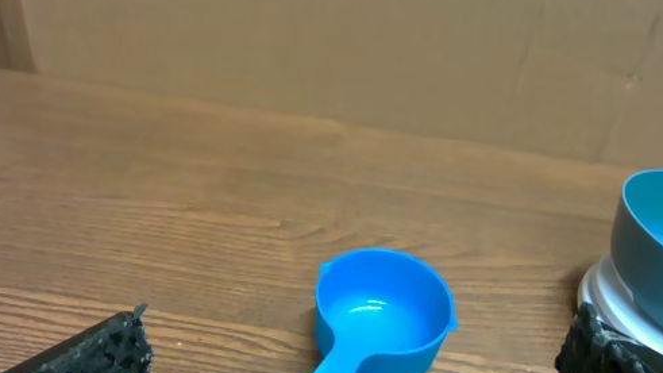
How far does the camera sit from pixel [338, 316]?
301 mm, roughly.

How far does the camera sit from pixel [10, 23]?
615 mm, roughly.

How far does the camera sit from pixel [277, 133]?
563 mm, roughly.

